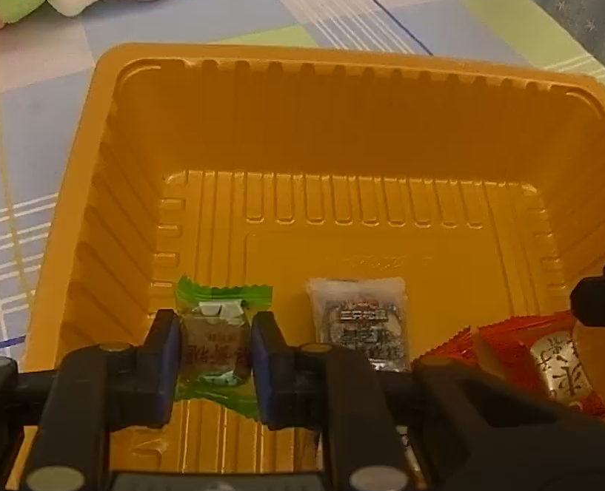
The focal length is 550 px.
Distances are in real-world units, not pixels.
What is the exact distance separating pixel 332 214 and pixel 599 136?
15.3 cm

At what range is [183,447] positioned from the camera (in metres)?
0.215

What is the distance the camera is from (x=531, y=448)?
2.73 inches

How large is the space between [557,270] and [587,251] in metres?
0.021

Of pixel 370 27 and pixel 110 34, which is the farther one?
pixel 370 27

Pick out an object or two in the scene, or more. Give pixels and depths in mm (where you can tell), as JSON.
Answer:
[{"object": "orange plastic tray", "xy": [352, 114], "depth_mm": 271}, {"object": "green-wrapped candy", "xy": [215, 350], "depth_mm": 146}, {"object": "grey-and-clear packet", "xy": [359, 324]}]

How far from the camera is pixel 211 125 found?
26.9 centimetres

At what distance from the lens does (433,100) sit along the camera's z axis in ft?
0.879

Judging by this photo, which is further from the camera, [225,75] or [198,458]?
[225,75]

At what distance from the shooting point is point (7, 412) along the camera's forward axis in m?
0.082

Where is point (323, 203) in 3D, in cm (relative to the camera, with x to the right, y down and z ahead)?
(1.1, -2.2, 28.8)

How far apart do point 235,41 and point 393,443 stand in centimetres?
33.6

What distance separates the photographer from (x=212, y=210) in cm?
27.8

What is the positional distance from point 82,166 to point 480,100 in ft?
0.645

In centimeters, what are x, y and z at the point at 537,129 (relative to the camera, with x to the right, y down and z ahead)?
(13.3, -6.1, 28.4)

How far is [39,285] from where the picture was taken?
0.177 metres

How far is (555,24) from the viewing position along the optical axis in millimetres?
420

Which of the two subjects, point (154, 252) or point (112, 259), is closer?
point (112, 259)
